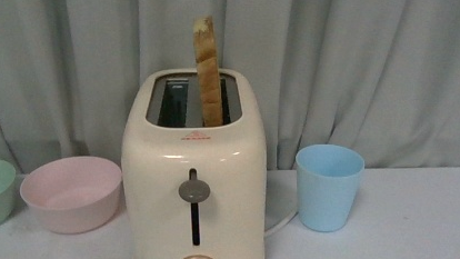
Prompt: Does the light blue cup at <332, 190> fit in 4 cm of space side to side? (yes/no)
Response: no

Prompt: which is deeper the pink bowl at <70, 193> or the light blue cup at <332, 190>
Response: pink bowl

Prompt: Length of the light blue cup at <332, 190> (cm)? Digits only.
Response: 10

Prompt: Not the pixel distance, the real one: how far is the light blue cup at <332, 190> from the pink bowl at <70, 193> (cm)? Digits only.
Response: 33

